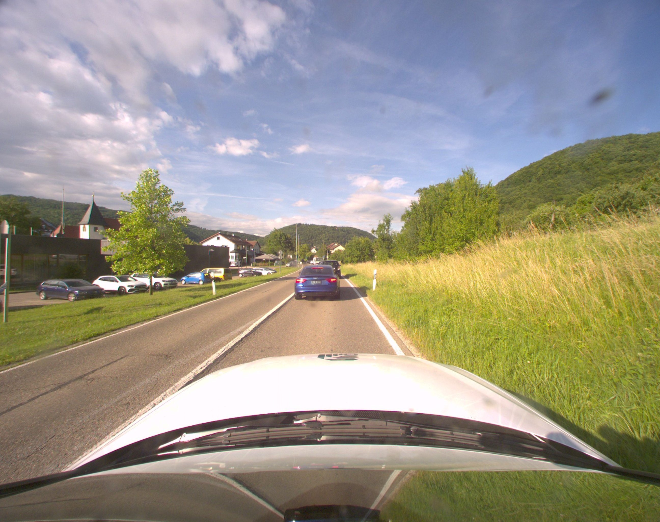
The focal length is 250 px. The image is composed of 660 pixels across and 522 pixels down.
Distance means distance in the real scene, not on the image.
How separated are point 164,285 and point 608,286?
29273 mm

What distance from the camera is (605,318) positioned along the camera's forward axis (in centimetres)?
348

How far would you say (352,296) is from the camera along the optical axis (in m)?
10.5

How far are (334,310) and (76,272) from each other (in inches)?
1293

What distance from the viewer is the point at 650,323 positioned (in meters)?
3.15

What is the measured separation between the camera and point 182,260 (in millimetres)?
16441

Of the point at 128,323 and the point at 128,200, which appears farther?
the point at 128,200

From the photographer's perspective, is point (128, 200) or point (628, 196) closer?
point (128, 200)

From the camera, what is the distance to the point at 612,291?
14.2 ft

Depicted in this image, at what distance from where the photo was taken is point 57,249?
85.9ft

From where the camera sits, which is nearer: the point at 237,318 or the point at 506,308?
the point at 506,308

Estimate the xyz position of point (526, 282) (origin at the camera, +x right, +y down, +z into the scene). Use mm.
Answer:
(3836, 454, 4929)

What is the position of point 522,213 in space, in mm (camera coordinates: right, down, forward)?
(35935, -8715, 47191)

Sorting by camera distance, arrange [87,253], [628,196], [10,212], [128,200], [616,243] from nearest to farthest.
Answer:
[616,243] < [128,200] < [628,196] < [87,253] < [10,212]

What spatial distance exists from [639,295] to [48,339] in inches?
477

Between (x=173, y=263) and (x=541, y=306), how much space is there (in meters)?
18.3

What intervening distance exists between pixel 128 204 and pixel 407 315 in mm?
17117

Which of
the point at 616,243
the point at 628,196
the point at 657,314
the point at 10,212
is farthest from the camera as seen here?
the point at 10,212

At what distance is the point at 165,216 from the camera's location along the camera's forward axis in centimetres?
1561

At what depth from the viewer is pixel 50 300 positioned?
18039mm

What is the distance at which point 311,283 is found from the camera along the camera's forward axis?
9175mm

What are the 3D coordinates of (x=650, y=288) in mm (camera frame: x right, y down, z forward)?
(4983, 451, 3891)

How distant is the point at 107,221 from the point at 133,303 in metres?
91.4
